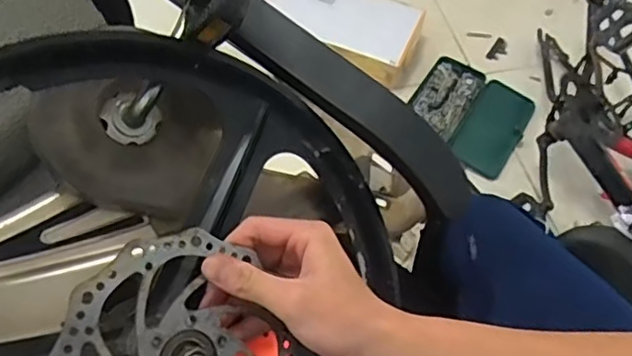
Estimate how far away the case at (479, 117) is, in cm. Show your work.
Opposite edges: (420, 84), (518, 144)
Physical size ≈ 25.5 cm
Size in pixels = sqrt((518 - 420)^2 + (144 - 84)^2) = 115 px
Focal length ≈ 600 px
Distance = focal length * physical size / size in pixels = 600 * 25.5 / 115 = 133.0 cm
